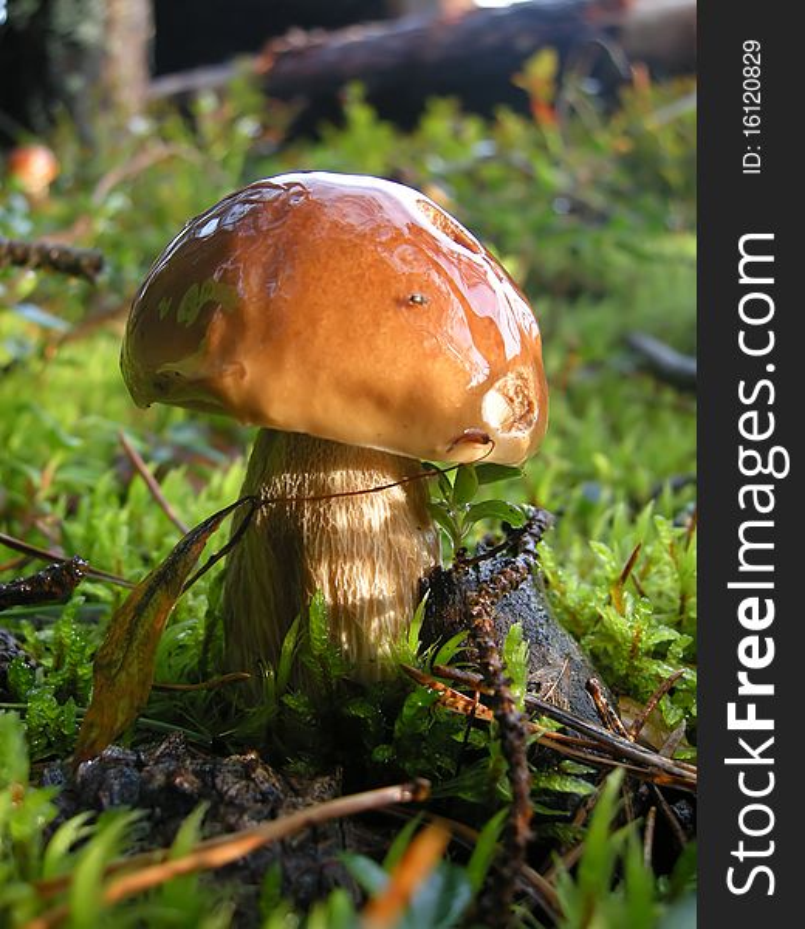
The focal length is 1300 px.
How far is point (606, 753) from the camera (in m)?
0.247
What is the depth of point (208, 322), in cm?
23.0
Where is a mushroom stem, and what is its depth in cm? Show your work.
Pixel: (328, 550)
Edge pixels: (276, 665), (359, 448)
Size in pixels = √((359 − 276)² + (665 − 448)²) = 232 px
Real size ≈ 4.7 cm
Distance from the camera = focal length × real size ÷ size in pixels = 1300 × 4.7 ÷ 232 = 26.3 cm
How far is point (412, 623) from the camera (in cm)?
26.1
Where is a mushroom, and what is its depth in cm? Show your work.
Pixel: (339, 390)
Edge pixels: (321, 172), (358, 678)
Size in pixels = √((358 − 321)² + (678 − 172)²) = 507 px
Real size ≈ 9.3 cm
Distance from the camera = focal length × real size ÷ size in pixels = 1300 × 9.3 ÷ 507 = 23.8 cm
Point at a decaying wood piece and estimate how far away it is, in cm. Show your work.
Pixel: (513, 609)
Edge pixels: (469, 559), (599, 720)
Size in pixels = √((599 − 469)² + (720 − 559)²) = 207 px
Real size ≈ 4.3 cm
Distance from the camera = focal length × real size ÷ size in pixels = 1300 × 4.3 ÷ 207 = 27.0 cm
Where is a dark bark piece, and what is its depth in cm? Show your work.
Pixel: (229, 812)
Edge pixels: (47, 768), (381, 852)
Size in pixels = √((381 − 47)² + (852 − 768)²) = 344 px
Real size ≈ 5.9 cm
Distance from the camera = focal length × real size ÷ size in pixels = 1300 × 5.9 ÷ 344 = 22.3 cm
